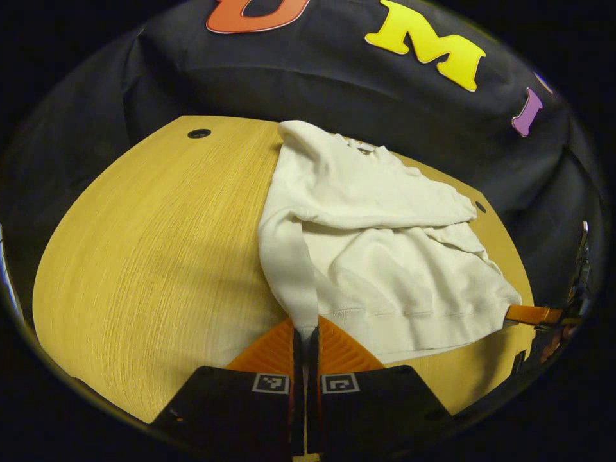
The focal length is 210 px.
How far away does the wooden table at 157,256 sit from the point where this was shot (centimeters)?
17.9 cm
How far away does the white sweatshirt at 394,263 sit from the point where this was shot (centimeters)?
22.6 cm
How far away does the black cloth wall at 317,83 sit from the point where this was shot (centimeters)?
39.4 cm
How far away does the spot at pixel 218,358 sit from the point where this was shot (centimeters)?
13.2 cm
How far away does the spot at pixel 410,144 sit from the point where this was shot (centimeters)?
50.4 cm
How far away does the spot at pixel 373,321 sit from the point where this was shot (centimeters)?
17.6 cm
